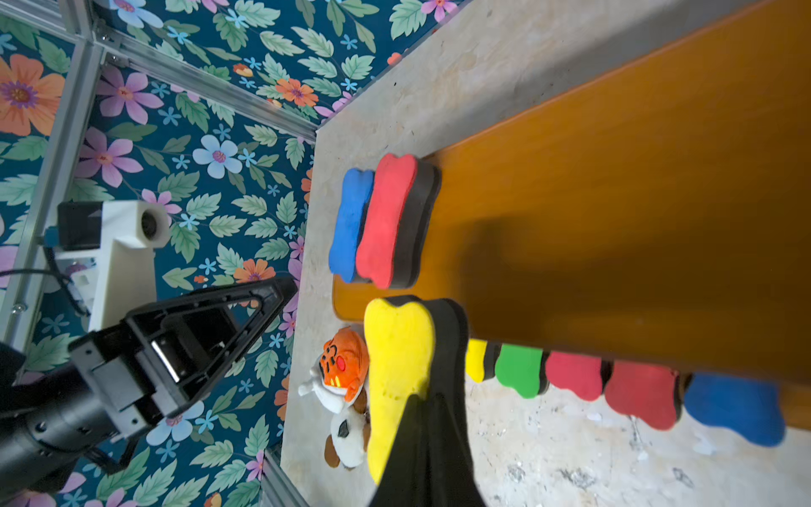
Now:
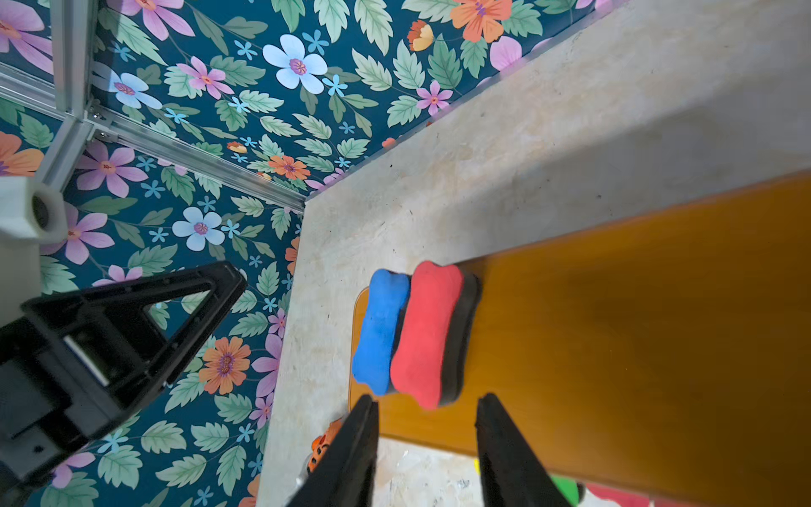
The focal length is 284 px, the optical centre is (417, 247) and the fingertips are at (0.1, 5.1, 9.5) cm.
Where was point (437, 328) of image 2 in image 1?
[392, 215]
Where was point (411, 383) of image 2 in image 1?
[370, 268]
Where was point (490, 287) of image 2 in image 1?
[447, 178]
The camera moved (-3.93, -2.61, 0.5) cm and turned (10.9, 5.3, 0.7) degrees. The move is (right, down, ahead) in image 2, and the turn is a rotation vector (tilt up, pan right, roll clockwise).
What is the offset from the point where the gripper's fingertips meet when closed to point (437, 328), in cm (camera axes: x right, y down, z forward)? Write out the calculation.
In image 1: (392, 215)
Lens distortion: small
Without the rotation = (392, 215) rotated by (-10.9, -5.3, -0.7) degrees = (365, 270)
Shift in x = 365 - 437 = -72 px
Pixels from centre = 365 - 417 = -52 px
Depth = (focal length * move right - pixels from centre * move ahead) / shift = (284 * (-3.93) - (-52) * 0.5) / (-72) = (-1116.12 - (-26)) / (-72) = -1090.12 / (-72) = 15.1 cm
Right of the camera ≈ 1.1 cm
Down from the camera ≈ 4.0 cm
From the fingertips = (right, down, depth) - fingertips = (1.1, 4.0, 15.1) - (0.1, 5.1, 9.5) = (1.0, -1.1, 5.6) cm
Between the fingers? no
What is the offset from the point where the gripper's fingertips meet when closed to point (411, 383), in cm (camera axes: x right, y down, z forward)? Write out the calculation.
In image 1: (370, 268)
Lens distortion: small
Without the rotation = (370, 268) rotated by (-10.9, -5.3, -0.7) degrees = (341, 326)
Shift in x = 341 - 411 = -70 px
Pixels from centre = 341 - 417 = -76 px
Depth = (focal length * move right - pixels from centre * move ahead) / shift = (284 * (-3.93) - (-76) * 0.5) / (-70) = (-1116.12 - (-38)) / (-70) = -1078.12 / (-70) = 15.4 cm
Right of the camera ≈ -0.3 cm
Down from the camera ≈ 6.9 cm
From the fingertips = (right, down, depth) - fingertips = (-0.3, 6.9, 15.4) - (0.1, 5.1, 9.5) = (-0.4, 1.8, 5.9) cm
Between the fingers? no
